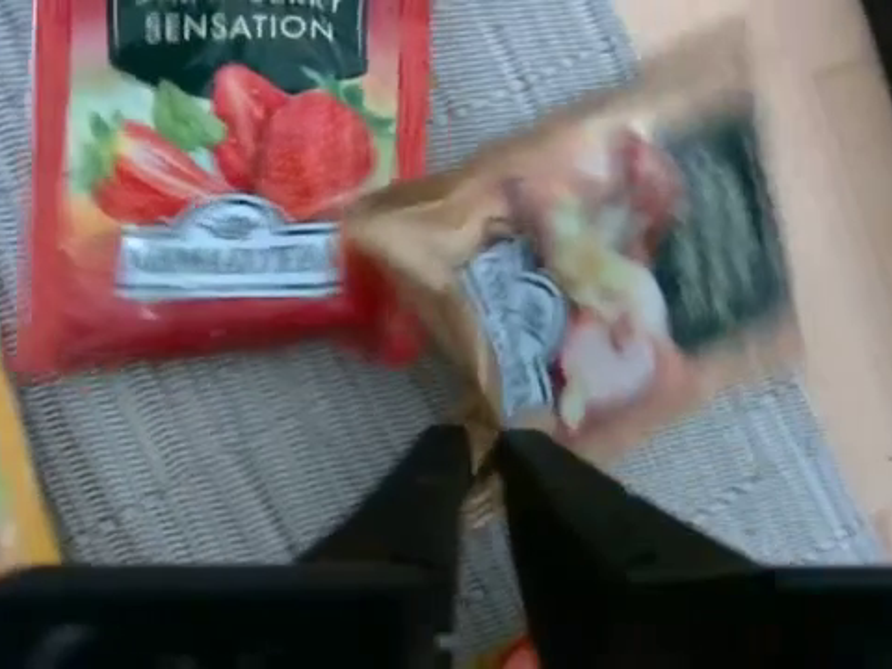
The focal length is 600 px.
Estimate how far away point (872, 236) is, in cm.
12.1
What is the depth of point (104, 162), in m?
0.089
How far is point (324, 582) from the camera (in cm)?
3.5
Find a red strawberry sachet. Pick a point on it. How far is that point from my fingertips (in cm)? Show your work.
Where the fingertips would meet: pixel (479, 441), depth: about 10.9 cm
Red strawberry sachet: pixel (229, 110), depth: about 9.2 cm
Forward = object depth - fingertip depth = 9.2 - 10.9 = -1.7 cm
Right of the fingertips: about -4.0 cm
Down from the fingertips: about -5.4 cm
Straight-line distance = sqrt(forward^2 + right^2 + down^2) = sqrt((-1.7)^2 + (-4.0)^2 + (-5.4)^2) = 6.9 cm
